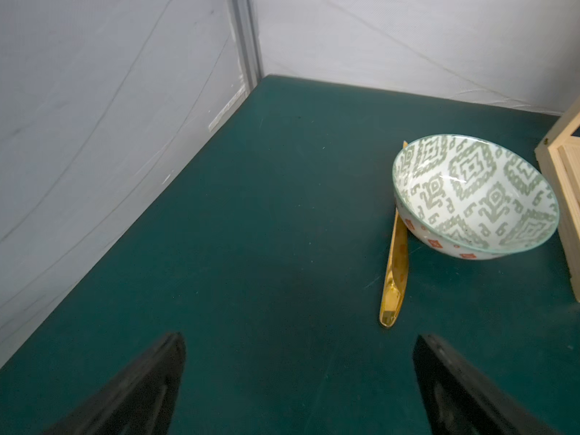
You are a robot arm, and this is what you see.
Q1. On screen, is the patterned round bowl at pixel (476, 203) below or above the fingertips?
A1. Above.

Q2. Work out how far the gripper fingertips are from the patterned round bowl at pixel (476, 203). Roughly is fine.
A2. 22 cm.

